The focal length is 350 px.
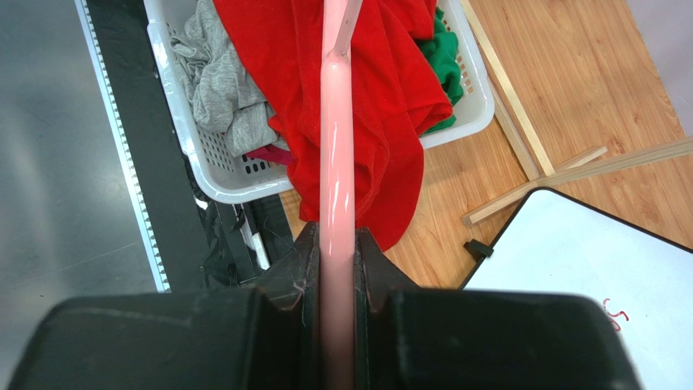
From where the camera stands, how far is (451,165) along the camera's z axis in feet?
1.657

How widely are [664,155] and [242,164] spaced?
455 millimetres

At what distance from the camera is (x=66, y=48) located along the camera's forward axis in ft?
1.382

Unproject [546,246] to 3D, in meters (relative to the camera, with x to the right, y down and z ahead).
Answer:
(0.265, 0.069, 0.449)

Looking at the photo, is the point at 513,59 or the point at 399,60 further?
the point at 513,59

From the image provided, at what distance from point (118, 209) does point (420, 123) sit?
0.359 m

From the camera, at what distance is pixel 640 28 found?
0.624 meters

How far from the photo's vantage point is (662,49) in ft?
1.983

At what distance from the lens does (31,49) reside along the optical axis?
0.413 m

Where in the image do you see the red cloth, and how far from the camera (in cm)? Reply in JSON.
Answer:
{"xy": [390, 89], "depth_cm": 35.0}

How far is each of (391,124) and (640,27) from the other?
0.603 m

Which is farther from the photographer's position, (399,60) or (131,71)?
(131,71)

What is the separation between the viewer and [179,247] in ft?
1.344

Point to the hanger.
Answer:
(338,162)

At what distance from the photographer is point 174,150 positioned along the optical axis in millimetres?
425

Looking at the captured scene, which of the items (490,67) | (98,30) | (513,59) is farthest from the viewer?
(513,59)

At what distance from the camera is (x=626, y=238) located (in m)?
0.426

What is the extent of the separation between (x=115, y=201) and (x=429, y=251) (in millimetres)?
397

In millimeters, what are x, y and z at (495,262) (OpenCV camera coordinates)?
(202, 91, 457)
